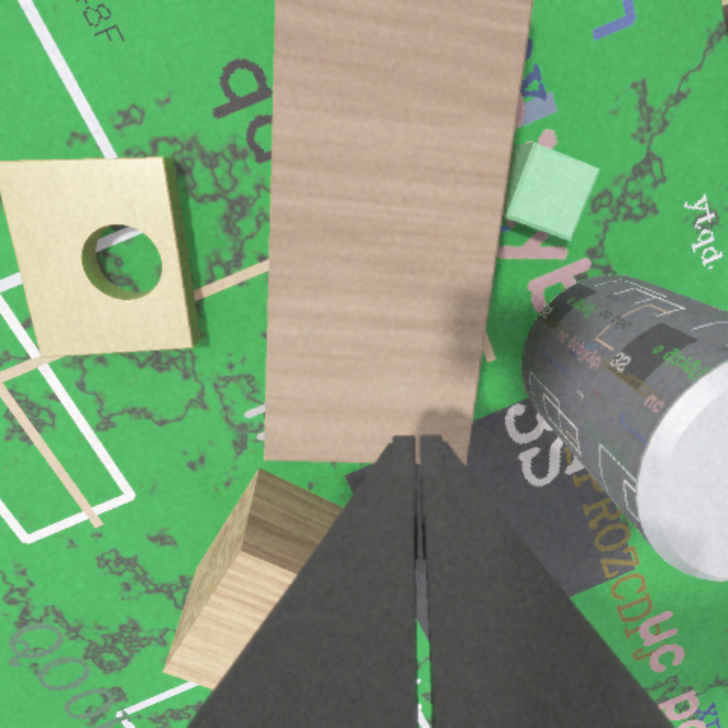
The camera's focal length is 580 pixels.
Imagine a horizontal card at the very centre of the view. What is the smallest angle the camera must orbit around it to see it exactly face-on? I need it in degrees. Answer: 19 degrees
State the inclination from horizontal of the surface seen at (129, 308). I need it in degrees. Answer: 2 degrees
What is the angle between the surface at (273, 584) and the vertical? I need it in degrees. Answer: 90 degrees
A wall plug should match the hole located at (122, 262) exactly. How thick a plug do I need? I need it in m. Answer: 0.027 m
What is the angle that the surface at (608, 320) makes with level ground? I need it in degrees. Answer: 90 degrees
